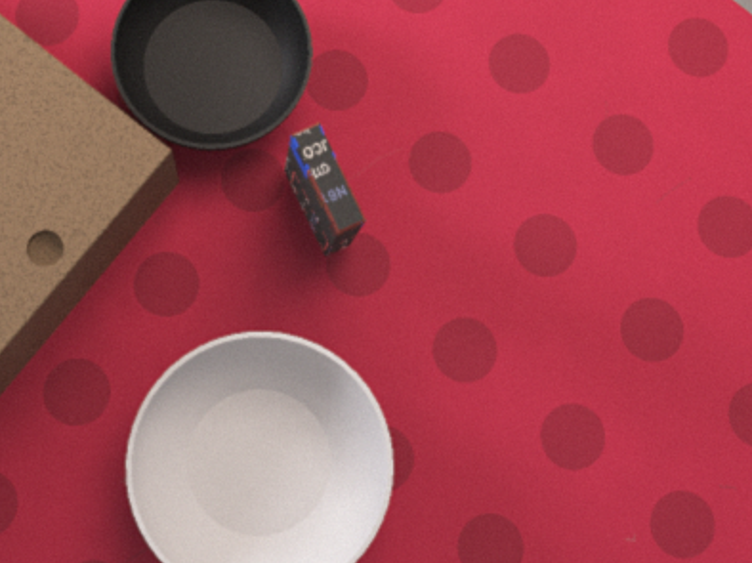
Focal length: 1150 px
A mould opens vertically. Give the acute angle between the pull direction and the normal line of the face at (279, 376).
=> 38°.
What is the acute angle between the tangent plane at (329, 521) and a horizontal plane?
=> 39°.
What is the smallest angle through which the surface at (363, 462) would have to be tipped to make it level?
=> 49°.
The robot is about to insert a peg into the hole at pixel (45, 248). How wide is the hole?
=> 0.014 m.
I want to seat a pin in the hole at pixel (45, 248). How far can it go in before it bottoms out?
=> 0.005 m.
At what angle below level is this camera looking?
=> 81°.
